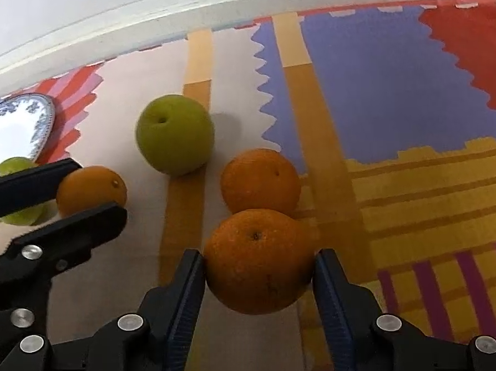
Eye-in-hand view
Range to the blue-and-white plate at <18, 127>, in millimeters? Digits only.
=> 301
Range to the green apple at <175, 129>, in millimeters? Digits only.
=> 189
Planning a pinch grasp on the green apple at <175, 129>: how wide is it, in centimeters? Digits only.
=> 4.6
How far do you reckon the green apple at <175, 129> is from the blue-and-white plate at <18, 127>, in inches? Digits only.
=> 9.5
